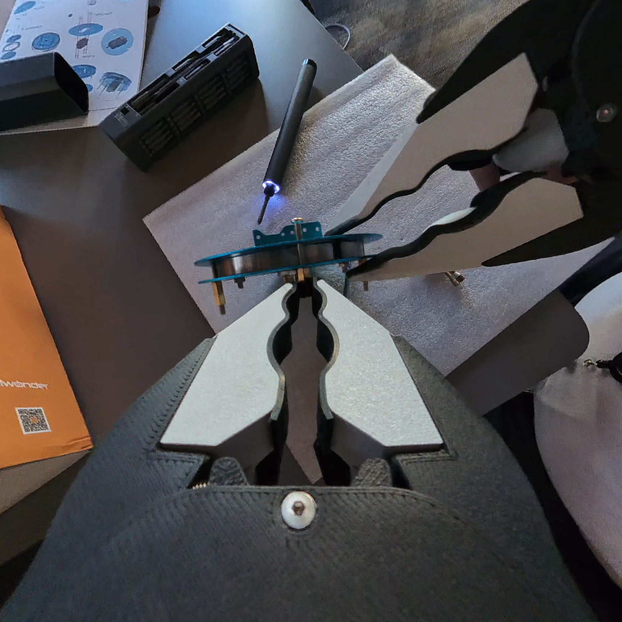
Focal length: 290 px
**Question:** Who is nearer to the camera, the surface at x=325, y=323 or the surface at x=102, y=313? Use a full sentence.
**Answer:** Of the surface at x=102, y=313 and the surface at x=325, y=323, the one nearer the lens is the surface at x=325, y=323.

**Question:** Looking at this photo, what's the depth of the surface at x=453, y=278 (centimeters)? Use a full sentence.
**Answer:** The range from the camera to the surface at x=453, y=278 is 22.9 cm.

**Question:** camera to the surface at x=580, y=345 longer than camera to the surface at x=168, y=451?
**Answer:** yep

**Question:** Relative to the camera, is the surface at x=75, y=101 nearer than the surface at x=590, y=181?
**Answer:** nope

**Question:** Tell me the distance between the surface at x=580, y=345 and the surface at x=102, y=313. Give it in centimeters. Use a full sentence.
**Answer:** The segment joining the surface at x=580, y=345 and the surface at x=102, y=313 has a length of 39.4 cm.

